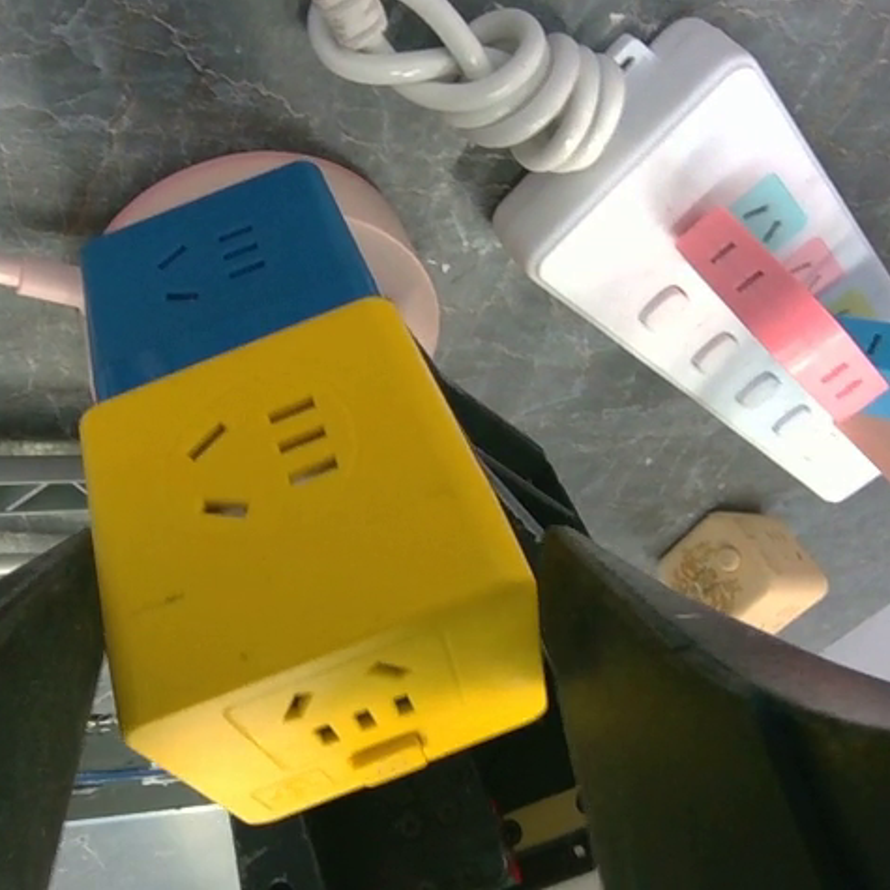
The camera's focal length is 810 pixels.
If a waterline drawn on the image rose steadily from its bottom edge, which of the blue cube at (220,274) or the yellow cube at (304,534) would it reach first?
the yellow cube

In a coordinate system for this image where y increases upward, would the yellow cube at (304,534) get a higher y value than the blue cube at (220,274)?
no

